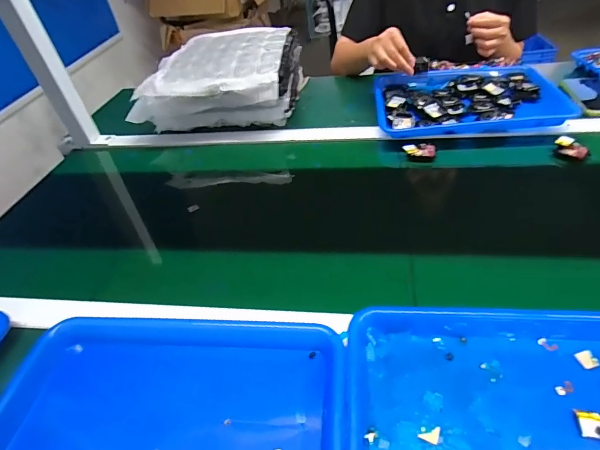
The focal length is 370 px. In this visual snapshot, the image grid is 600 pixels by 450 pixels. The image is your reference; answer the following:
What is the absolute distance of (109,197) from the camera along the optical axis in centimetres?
88.2

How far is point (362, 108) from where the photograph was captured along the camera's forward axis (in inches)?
31.64

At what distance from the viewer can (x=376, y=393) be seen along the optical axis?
351 mm

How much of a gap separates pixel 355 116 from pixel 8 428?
0.715 m

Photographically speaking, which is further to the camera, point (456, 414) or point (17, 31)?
point (17, 31)

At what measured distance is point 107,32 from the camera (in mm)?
1655

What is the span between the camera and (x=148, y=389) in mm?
468

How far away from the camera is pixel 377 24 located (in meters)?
0.916

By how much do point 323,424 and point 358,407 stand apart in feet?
0.121

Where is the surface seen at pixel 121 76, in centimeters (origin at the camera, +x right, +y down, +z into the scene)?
(-82.0, -68.2, 171.4)

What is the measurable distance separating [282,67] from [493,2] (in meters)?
0.562

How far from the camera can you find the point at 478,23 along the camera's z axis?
79.0cm

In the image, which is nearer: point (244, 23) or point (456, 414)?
point (456, 414)

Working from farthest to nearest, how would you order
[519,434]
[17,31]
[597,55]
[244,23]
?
[244,23] → [597,55] → [17,31] → [519,434]

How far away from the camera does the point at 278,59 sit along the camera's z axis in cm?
73.1

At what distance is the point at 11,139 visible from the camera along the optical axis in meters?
1.228

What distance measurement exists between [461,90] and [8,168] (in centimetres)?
139.5

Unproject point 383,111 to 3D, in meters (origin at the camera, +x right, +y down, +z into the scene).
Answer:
(0.157, -0.215, 0.707)

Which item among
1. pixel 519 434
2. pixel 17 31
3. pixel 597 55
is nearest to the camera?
pixel 519 434

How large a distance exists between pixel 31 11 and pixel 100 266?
0.537 metres

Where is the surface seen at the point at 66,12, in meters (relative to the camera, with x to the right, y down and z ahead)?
(-0.857, -0.782, 1.374)

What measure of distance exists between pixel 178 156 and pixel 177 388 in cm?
50.0

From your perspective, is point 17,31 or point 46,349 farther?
point 17,31
